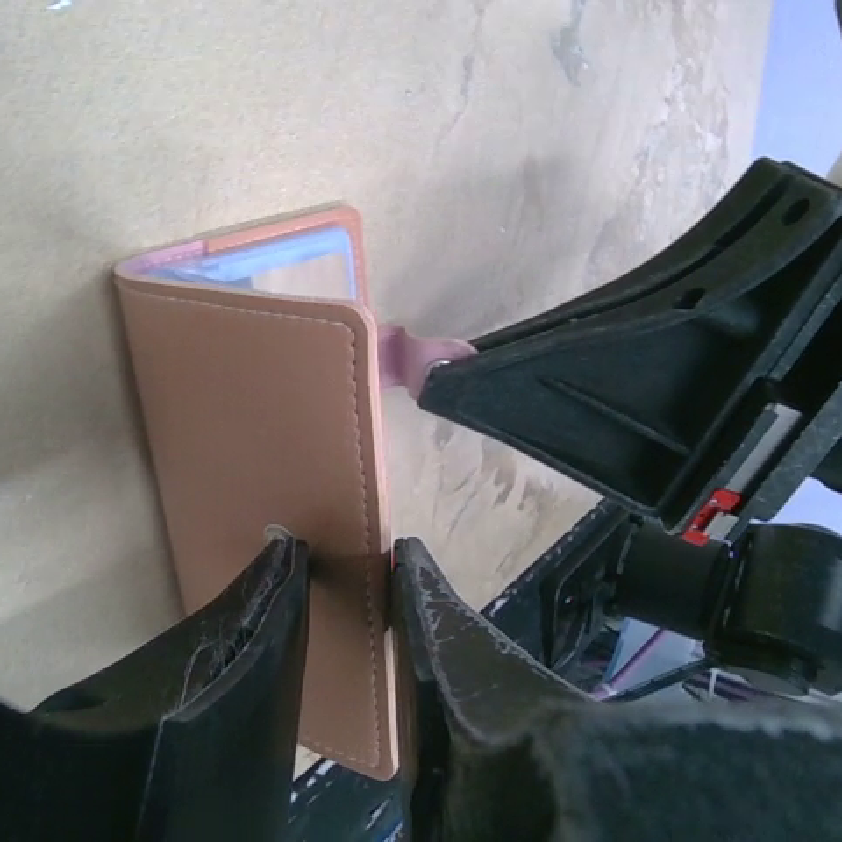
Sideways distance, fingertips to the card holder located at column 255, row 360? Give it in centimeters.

1.8cm left.

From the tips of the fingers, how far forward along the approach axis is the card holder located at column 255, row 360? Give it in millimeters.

Approximately 28mm.

